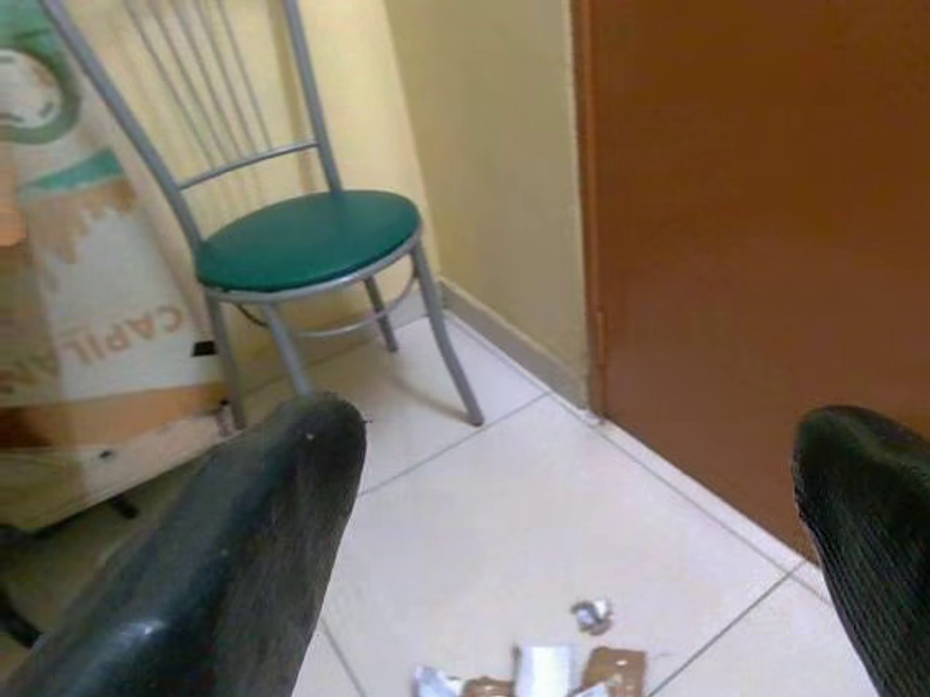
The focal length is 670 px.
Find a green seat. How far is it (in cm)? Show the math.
Position in the image: (306, 240)
Opposite edges: (198, 264), (419, 216)
Size in pixels = √((419 − 198)² + (264 − 216)²) = 226 px
True size ≈ 32.7 cm
Distance from the camera = focal length × true size ÷ size in pixels = 670 × 32.7 ÷ 226 = 96.9 cm
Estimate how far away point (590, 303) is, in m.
1.077
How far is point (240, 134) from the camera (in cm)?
117.5
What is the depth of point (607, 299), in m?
1.046
